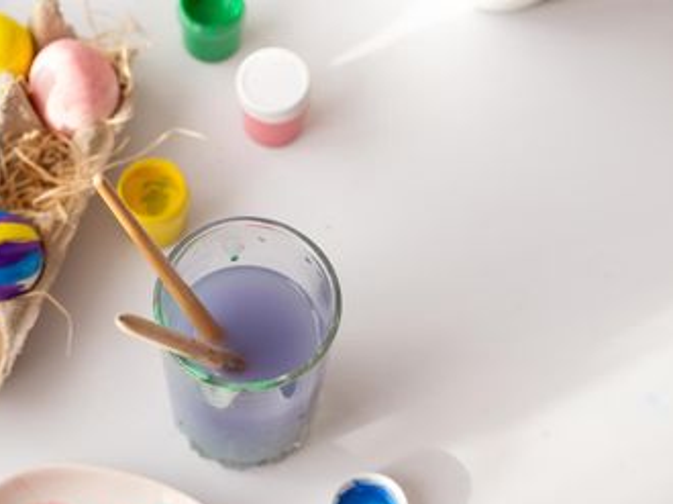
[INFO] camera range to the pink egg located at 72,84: 86.2 cm
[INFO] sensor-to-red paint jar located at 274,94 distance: 88.4 cm
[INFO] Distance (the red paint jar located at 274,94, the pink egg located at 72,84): 9.8 cm
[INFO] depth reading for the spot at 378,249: 88.2 cm
